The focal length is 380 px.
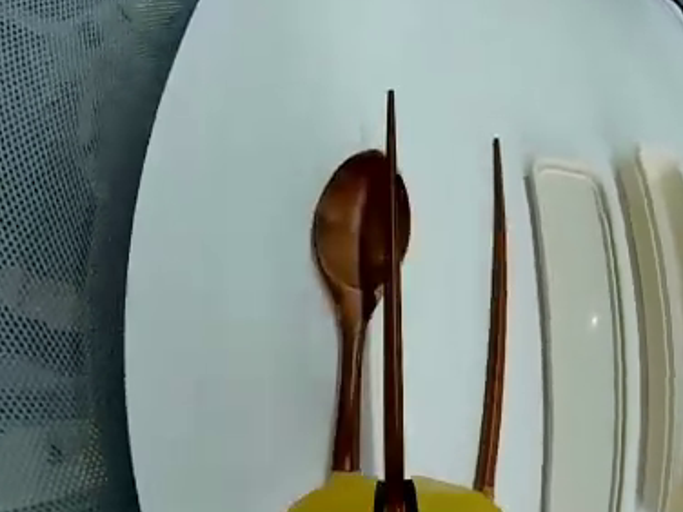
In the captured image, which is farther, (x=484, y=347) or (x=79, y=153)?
(x=79, y=153)

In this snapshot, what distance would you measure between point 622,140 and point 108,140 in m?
0.354

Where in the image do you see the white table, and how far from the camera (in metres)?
(240, 102), 0.185 metres

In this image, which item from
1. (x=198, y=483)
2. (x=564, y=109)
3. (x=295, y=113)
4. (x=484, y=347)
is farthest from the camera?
(x=564, y=109)

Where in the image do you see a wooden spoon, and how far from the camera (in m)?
[353,238], 0.154 m

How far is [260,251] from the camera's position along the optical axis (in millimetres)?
165

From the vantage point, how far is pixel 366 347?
15.8cm

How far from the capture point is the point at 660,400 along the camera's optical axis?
6.22 inches

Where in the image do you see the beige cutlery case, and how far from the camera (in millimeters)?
(580, 356), 167 millimeters

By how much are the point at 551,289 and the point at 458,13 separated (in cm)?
20.1

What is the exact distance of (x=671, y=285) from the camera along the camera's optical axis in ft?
0.581

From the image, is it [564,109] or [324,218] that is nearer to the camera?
[324,218]

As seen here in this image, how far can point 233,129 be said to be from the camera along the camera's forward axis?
0.592ft

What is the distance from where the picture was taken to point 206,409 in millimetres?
144

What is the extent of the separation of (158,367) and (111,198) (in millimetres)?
122

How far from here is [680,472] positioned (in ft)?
0.471

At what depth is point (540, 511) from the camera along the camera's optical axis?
14.3cm

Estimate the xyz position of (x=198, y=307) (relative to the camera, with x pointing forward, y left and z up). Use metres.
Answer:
(0.156, 0.061, -0.020)

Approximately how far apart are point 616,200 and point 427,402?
6.92 inches

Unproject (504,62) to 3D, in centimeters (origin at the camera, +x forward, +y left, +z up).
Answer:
(21.6, -10.2, 13.3)
